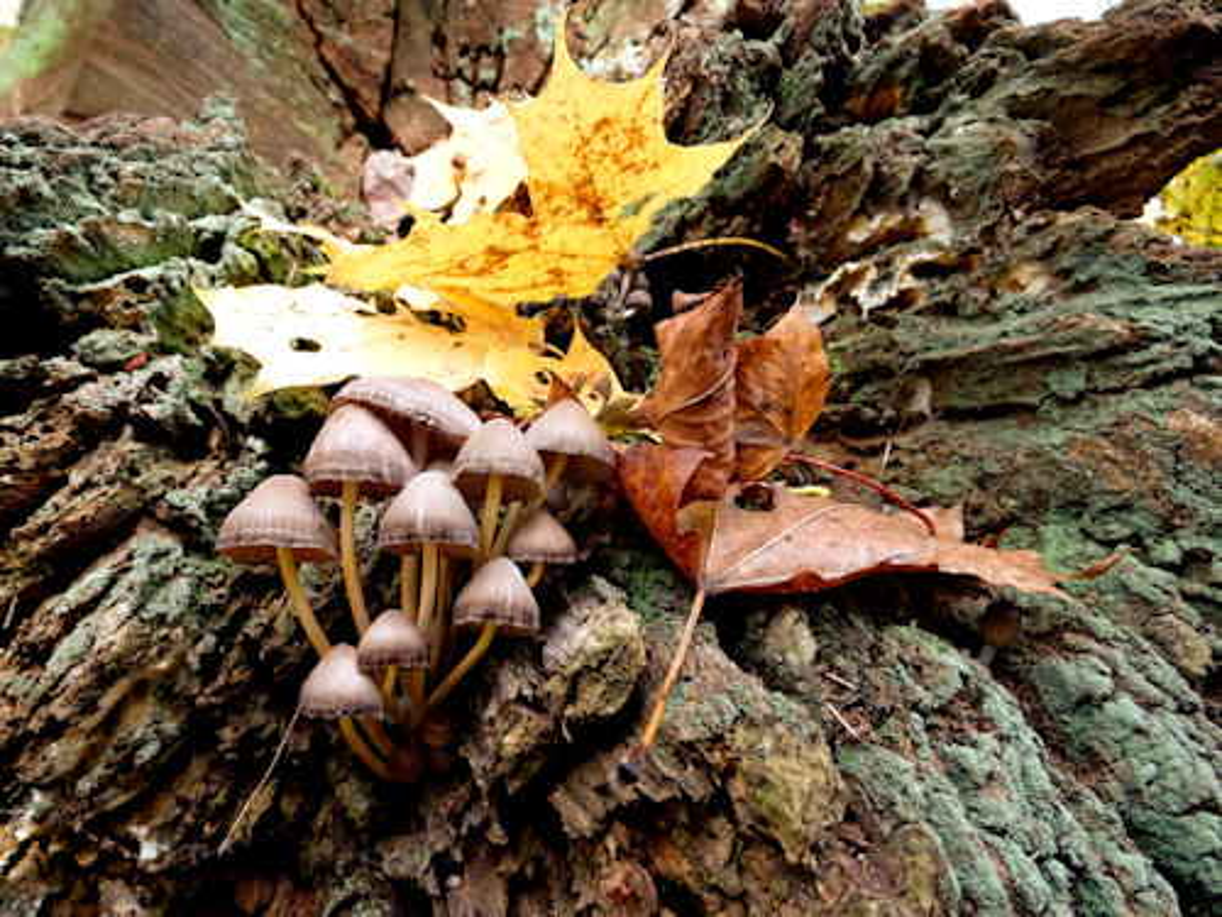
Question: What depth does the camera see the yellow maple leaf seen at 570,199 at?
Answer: Along the camera's viewing axis, the yellow maple leaf seen at 570,199 is 8 inches out.

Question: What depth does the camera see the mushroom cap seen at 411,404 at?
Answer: Along the camera's viewing axis, the mushroom cap seen at 411,404 is 6 inches out.

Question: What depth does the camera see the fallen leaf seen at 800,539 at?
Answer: Along the camera's viewing axis, the fallen leaf seen at 800,539 is 7 inches out.

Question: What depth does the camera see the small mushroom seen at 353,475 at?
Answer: Along the camera's viewing axis, the small mushroom seen at 353,475 is 6 inches out.

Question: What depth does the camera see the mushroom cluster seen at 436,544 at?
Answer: Along the camera's viewing axis, the mushroom cluster seen at 436,544 is 6 inches out.

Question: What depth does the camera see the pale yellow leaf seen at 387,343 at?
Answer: Along the camera's viewing axis, the pale yellow leaf seen at 387,343 is 8 inches out.

